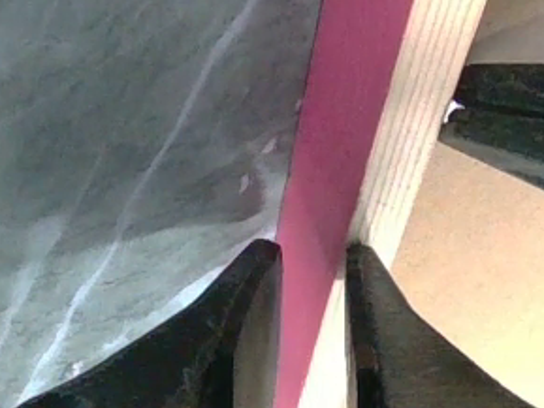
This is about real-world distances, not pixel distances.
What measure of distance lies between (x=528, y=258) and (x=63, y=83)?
152 mm

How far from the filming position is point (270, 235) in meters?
0.167

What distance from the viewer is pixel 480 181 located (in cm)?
17.8

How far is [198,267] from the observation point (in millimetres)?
163

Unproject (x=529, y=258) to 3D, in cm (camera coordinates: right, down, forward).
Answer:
(7.2, 1.5, 22.3)

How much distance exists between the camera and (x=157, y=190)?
0.456 ft

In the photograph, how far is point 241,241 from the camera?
0.164 meters

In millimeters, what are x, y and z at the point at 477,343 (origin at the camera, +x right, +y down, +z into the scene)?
(64, 43, 249)

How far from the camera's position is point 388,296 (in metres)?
0.112

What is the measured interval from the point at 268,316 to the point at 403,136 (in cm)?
3.6

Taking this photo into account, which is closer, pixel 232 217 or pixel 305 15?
pixel 305 15

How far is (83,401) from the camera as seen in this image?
0.259 ft

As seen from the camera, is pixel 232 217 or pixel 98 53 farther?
pixel 232 217

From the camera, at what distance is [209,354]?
0.304 ft

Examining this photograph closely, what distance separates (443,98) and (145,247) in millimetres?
60

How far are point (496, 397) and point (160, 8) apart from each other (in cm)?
6.7

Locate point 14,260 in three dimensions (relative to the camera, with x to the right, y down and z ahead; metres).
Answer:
(-0.041, 0.009, 0.134)

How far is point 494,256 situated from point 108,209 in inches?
4.44

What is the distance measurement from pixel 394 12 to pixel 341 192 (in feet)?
0.123

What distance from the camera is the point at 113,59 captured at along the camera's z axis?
0.375ft
